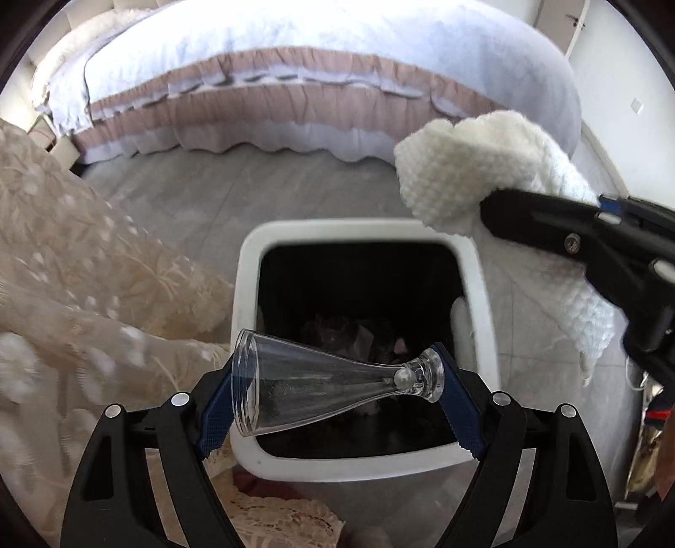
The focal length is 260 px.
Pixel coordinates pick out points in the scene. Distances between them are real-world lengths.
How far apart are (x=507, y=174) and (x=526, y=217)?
0.014 metres

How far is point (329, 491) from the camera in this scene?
1.208 ft

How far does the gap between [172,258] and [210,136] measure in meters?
0.529

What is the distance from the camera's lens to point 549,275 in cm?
6.5

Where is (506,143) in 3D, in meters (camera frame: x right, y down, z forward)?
(0.053, -0.044, 0.062)

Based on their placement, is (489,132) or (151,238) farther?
(151,238)

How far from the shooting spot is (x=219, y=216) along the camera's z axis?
0.571 meters

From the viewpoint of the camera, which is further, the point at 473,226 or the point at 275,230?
the point at 275,230

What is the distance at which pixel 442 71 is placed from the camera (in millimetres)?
318

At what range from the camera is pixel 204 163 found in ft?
2.117

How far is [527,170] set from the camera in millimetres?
59

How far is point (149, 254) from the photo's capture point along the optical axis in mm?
231

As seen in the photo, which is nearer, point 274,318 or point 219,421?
point 219,421

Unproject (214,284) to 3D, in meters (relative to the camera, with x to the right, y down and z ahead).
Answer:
(-0.190, 0.005, 0.364)

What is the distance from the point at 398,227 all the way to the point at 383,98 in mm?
380

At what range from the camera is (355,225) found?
215mm

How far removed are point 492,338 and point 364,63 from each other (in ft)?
1.564

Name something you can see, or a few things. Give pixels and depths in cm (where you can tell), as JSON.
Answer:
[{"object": "open white trash bin", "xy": [245, 295], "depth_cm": 19.2}, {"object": "beige lace cloth", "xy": [85, 274]}, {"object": "clear plastic cup", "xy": [321, 388]}, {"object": "towel", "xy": [473, 177], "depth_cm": 6.6}]
